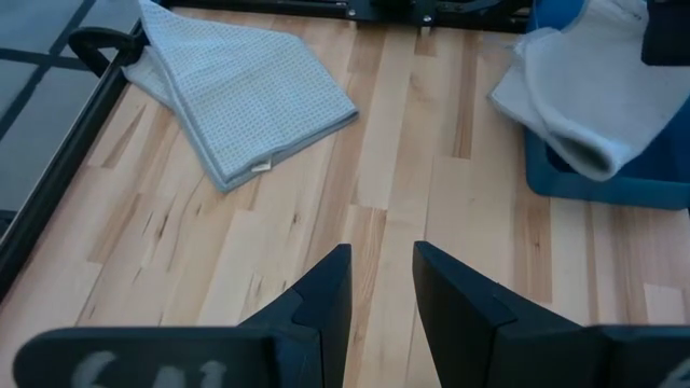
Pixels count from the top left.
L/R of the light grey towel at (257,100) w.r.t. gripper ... left
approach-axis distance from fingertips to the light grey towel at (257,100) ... 39 centimetres
